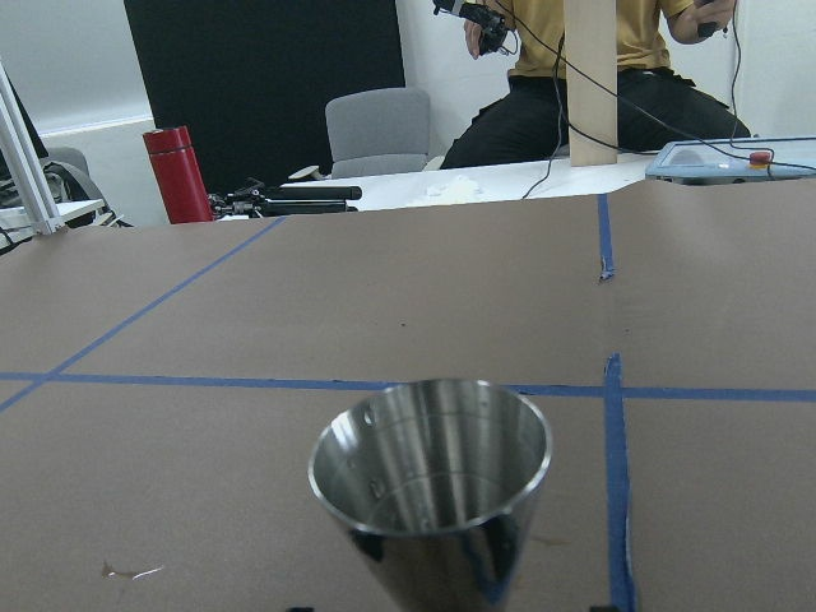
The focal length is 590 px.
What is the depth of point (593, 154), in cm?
121.6
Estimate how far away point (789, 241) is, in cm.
47.3
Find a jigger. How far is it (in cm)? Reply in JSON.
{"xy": [429, 472], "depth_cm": 13.8}
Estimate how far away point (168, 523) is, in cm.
28.1
